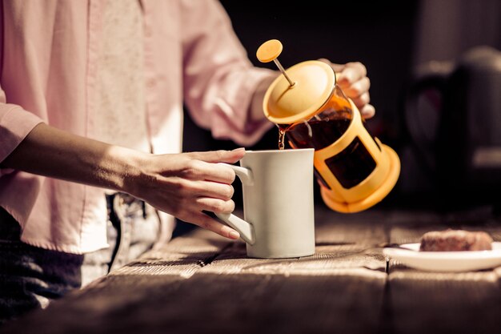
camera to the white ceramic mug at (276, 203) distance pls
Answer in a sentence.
The white ceramic mug at (276, 203) sits about 1087mm away.
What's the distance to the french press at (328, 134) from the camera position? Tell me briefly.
Somewhere near 1136mm.
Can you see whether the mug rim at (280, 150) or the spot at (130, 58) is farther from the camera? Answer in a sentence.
The spot at (130, 58) is farther.
